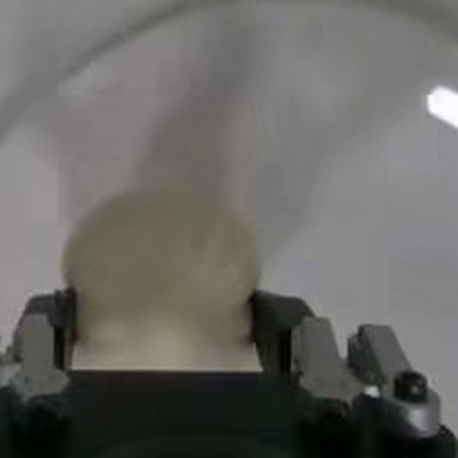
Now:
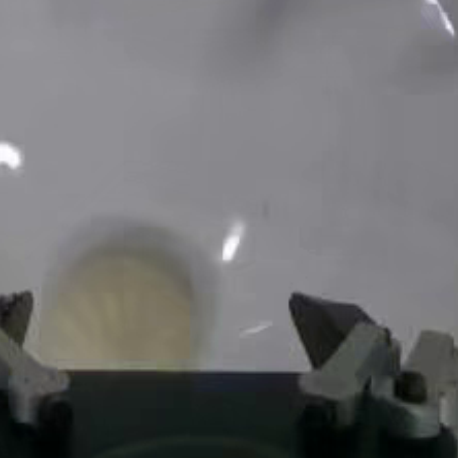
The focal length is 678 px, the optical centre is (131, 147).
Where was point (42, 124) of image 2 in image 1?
hidden
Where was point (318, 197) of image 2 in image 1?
[456, 387]
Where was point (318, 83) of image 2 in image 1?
[431, 256]
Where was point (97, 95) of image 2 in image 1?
hidden
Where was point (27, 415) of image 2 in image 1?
on the gripper
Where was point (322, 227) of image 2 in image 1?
out of view
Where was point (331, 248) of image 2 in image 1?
out of view
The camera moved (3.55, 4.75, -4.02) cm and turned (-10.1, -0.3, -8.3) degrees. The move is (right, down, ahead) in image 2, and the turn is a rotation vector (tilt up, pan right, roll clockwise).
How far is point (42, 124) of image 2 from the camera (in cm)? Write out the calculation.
In image 1: hidden, so can't triangulate
Depth ~ 35.2 cm
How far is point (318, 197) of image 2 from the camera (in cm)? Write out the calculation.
In image 1: (456, 387)
Lens distortion: small
With the camera's turn undone = (456, 387) rotated by (10.1, 0.3, 8.3) degrees = (416, 302)
Disparity in y = 302 - 197 = 105 px
Pixels from centre = 302 - 147 = 155 px
Depth = (focal length * move down - pixels from centre * move ahead) / disparity = (678 * 4.75 - 155 * (-4.02)) / 105 = (3220.5 - (-623.1)) / 105 = 3843.6 / 105 = 36.6 cm
